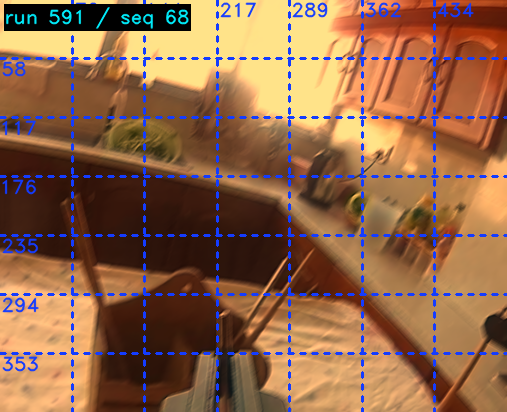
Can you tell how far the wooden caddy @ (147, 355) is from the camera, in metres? Approx. 0.304 m
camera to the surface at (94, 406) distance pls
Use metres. Approx. 0.241 m
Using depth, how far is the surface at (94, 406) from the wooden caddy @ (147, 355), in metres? Approx. 0.073 m
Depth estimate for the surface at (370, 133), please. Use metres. Approx. 1.884 m
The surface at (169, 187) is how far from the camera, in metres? Approx. 1.288 m
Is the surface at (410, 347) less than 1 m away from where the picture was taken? Yes
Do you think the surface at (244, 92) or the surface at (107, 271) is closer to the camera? The surface at (107, 271)
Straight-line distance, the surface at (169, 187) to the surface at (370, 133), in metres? Approx. 1.136 m
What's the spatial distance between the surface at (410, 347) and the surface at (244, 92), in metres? Approx. 1.304 m
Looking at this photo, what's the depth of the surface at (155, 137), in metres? Approx. 1.478 m
